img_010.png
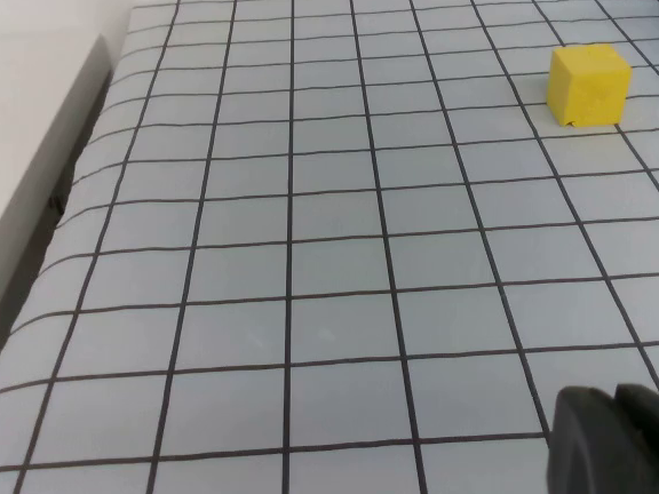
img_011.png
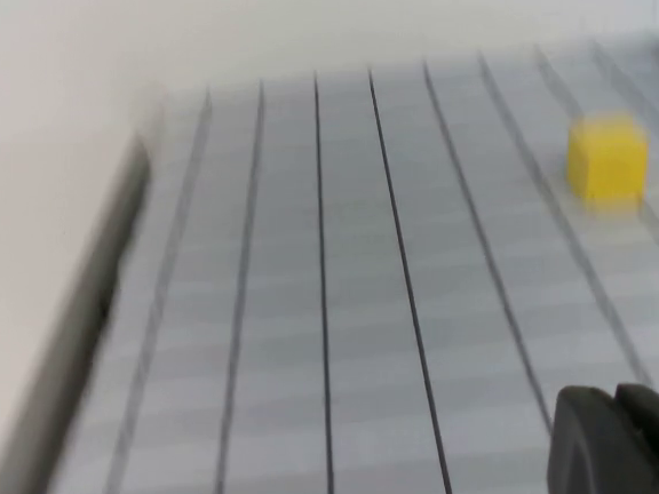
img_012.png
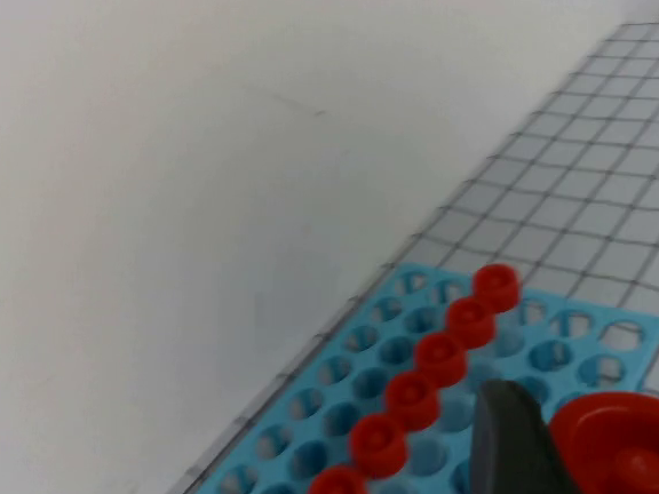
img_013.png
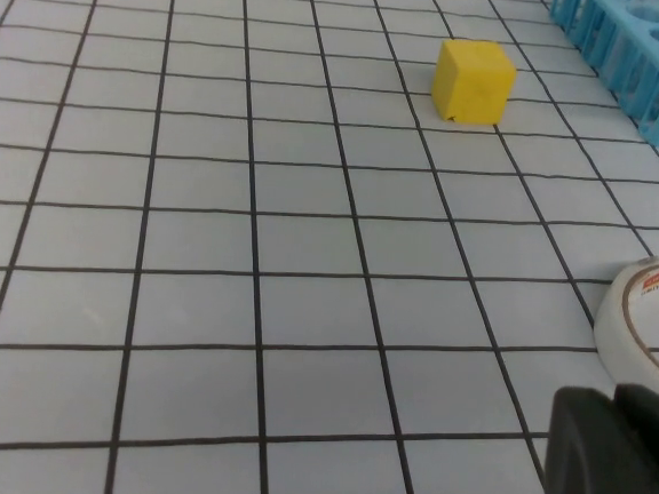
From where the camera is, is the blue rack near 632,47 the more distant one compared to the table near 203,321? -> Yep.
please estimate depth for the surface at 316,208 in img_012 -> 23.5 in.
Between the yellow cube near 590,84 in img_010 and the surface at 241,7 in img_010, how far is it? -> 13.5 in.
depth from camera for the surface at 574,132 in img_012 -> 31.6 in.
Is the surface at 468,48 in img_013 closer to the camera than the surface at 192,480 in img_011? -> Nope.
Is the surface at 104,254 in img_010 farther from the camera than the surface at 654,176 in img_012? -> Nope.
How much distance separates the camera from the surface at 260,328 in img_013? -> 11.5 in.
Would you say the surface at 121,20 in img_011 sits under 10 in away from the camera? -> Nope.
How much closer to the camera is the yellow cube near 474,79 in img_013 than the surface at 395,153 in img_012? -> 9.0 in.
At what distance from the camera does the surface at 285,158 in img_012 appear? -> 22.0 in.
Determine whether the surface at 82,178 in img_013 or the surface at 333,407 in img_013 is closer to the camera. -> The surface at 333,407 in img_013.
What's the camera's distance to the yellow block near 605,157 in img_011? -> 17.3 in.
